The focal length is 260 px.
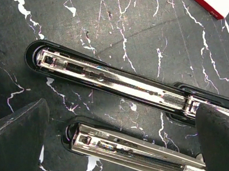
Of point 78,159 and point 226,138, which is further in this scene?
point 78,159

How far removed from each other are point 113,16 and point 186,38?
2.89 inches

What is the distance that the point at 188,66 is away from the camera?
0.25 m

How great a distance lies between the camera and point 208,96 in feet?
0.80

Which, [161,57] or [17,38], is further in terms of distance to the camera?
[161,57]

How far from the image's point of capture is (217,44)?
253mm

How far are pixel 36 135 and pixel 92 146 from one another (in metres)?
0.09

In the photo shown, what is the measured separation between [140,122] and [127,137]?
2.8 centimetres

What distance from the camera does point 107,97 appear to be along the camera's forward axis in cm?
24.1

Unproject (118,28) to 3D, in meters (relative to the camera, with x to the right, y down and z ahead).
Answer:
(0.004, -0.052, 0.235)

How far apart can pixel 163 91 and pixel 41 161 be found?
0.13m

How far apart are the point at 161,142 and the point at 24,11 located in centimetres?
17.5

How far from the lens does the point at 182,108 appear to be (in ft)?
0.75

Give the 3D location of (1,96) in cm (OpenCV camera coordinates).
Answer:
(-9.6, 0.9, 22.5)

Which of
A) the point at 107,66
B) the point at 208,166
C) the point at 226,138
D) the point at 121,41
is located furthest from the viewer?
the point at 121,41

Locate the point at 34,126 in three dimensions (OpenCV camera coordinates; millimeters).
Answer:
(-39, 20, 130)

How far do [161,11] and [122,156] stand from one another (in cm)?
13.7

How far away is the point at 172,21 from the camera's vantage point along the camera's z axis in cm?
24.2

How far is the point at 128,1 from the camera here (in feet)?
0.77

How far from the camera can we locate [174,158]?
0.23m

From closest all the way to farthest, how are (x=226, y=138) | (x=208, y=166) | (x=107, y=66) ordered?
(x=226, y=138)
(x=208, y=166)
(x=107, y=66)

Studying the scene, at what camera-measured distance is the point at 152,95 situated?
222mm

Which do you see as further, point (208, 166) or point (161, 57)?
point (161, 57)
